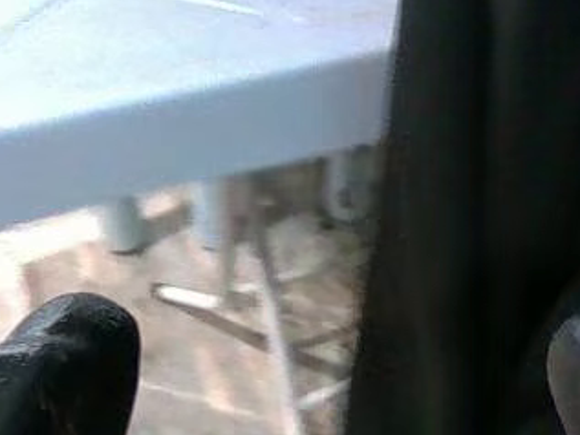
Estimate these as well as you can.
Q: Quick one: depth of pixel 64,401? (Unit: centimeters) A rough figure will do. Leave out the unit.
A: 7
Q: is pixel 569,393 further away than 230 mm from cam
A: no
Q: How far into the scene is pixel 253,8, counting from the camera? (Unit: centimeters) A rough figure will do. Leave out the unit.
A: 34
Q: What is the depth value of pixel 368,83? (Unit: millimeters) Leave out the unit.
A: 303
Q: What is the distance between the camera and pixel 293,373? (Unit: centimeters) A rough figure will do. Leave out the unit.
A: 86
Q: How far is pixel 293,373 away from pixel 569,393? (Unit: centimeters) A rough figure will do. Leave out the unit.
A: 78
